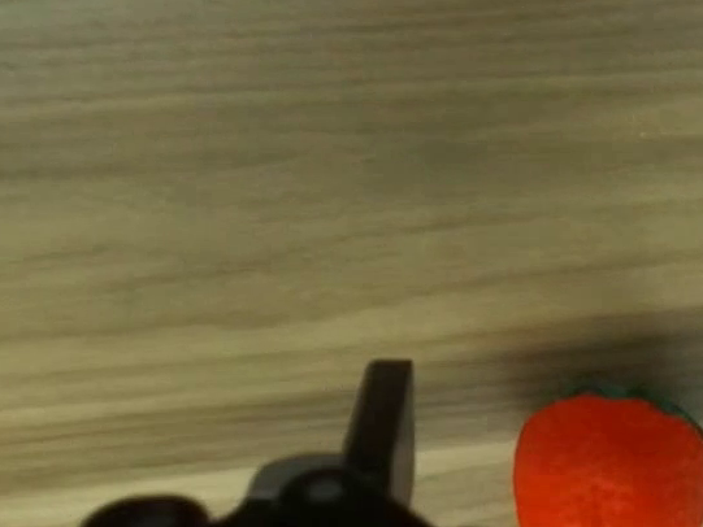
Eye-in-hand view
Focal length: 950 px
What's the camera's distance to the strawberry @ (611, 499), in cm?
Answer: 19.2 centimeters
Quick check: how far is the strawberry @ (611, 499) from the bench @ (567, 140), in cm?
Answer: 7.8 centimeters
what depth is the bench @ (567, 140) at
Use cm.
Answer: 20.6 centimeters
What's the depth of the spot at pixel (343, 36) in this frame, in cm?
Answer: 20.4 centimeters
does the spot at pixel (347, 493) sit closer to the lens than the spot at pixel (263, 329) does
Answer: yes
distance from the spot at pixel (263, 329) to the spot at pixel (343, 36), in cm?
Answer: 7.2 centimeters
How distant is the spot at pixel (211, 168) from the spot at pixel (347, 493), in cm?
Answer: 12.0 centimeters
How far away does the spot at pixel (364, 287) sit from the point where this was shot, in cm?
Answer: 22.5 centimeters
